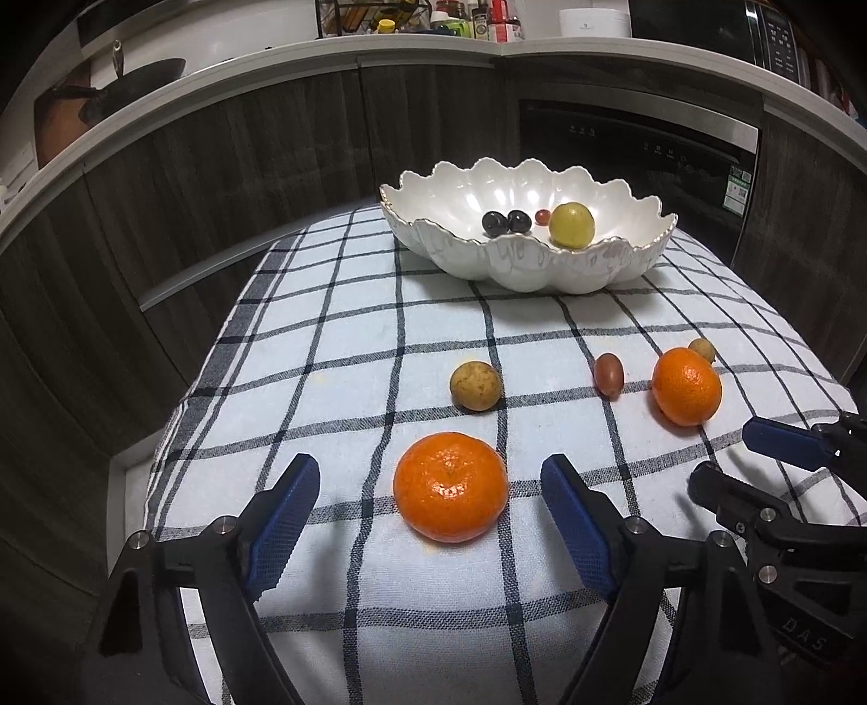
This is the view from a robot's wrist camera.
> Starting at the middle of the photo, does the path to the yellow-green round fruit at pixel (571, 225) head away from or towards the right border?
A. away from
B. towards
B
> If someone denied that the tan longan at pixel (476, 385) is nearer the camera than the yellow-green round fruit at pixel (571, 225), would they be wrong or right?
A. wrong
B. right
A
